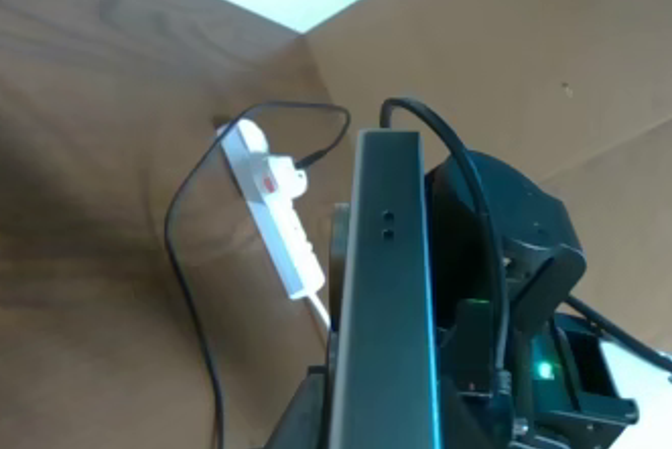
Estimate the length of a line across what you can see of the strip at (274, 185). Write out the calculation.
True span ≈ 20.3 cm
Opposite edges: (245, 121), (320, 287)
Apparent span = √((320 - 245)² + (287 - 121)²) = 182 px
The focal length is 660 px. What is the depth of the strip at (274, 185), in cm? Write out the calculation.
Distance from the camera = focal length × true span / apparent span = 660 × 20.3 / 182 = 73.6 cm
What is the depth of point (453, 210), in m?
0.25
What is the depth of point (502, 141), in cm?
104.4
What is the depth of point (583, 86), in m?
1.01
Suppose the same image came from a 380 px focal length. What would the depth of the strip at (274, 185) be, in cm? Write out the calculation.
Distance from the camera = focal length × true span / apparent span = 380 × 20.3 / 182 = 42.4 cm
